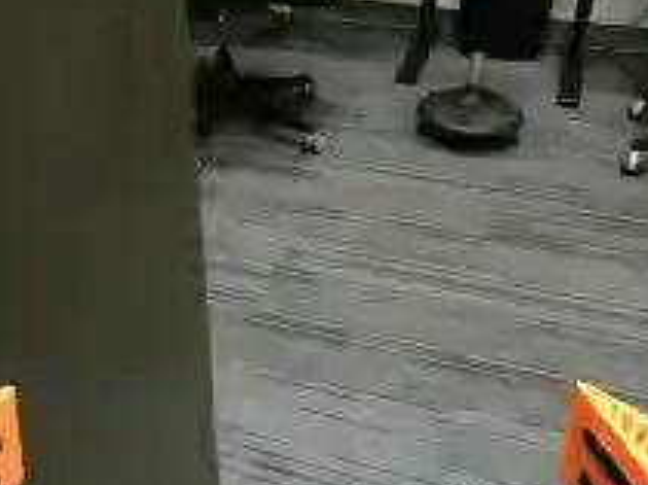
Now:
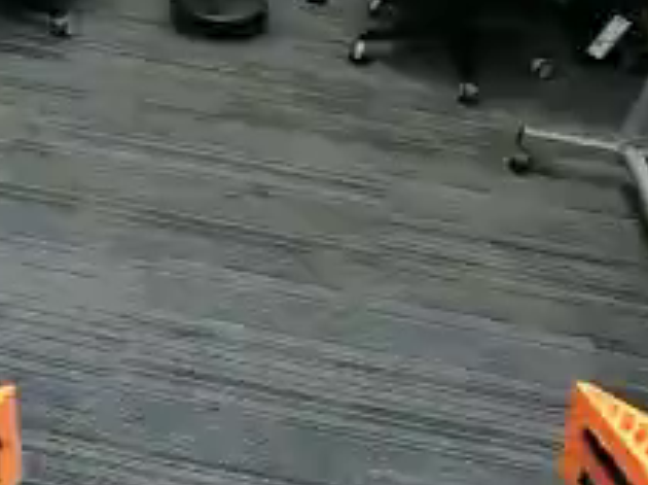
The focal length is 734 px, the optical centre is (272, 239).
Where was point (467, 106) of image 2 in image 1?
out of view
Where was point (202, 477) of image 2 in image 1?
out of view
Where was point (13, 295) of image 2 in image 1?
[295, 446]
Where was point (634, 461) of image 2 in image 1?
on the gripper
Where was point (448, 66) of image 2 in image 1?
out of view
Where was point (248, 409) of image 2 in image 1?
out of view
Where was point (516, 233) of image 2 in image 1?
out of view
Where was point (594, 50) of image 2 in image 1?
out of view
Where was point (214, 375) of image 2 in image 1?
out of view
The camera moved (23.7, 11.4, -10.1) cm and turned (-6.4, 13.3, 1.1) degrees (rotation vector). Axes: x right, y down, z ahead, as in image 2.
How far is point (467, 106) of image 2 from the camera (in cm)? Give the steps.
Same point in image 1: out of view, so can't triangulate
Estimated depth ≈ 217.8 cm
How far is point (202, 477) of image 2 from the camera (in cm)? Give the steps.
Same point in image 1: out of view, so can't triangulate
Estimated depth ≈ 115.9 cm
